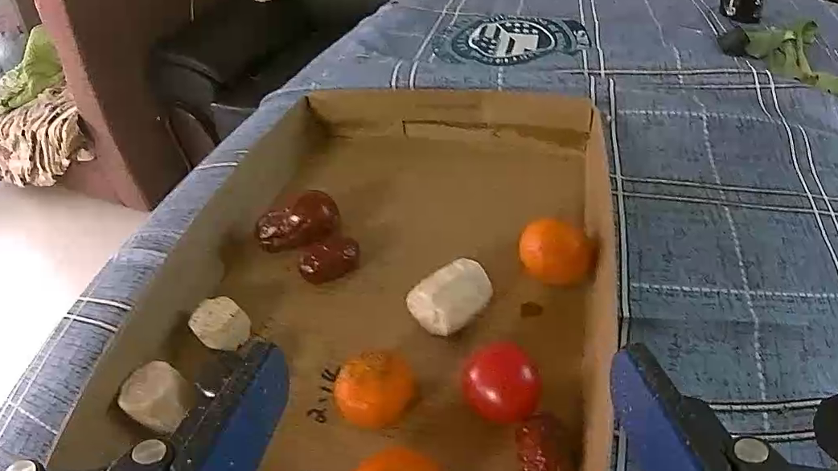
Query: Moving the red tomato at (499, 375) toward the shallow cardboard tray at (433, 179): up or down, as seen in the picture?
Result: up
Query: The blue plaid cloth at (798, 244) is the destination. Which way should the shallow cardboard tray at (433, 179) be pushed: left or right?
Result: right
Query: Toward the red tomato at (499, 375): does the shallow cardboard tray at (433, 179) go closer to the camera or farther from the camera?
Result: closer
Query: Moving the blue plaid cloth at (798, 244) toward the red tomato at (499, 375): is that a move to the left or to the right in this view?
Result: left
